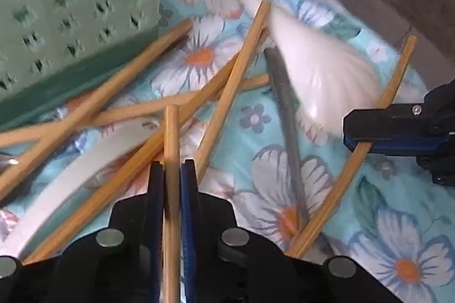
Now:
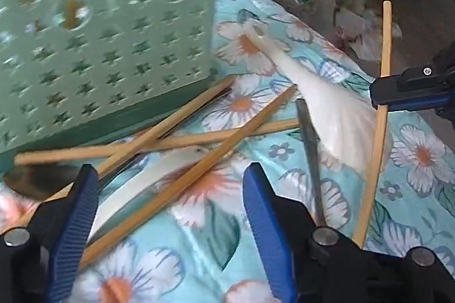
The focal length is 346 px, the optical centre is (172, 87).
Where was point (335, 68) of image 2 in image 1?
[315, 8]
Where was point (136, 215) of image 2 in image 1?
[74, 217]
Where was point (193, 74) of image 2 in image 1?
[138, 23]
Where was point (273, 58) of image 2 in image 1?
out of view
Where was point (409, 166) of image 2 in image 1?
hidden
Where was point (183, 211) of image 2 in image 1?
hidden
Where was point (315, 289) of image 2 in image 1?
on the gripper
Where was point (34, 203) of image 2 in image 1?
out of view
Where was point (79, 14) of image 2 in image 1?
out of view
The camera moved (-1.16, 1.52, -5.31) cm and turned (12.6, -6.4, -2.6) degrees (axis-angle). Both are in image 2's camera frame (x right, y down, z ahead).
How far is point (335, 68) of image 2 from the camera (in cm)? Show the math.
Same point in image 1: (315, 8)
Lens distortion: too large to triangulate
Depth by eye ≈ 27.0 cm
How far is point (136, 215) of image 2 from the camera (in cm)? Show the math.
Same point in image 1: (74, 217)
Lens distortion: too large to triangulate
Depth by eye ≈ 17.5 cm
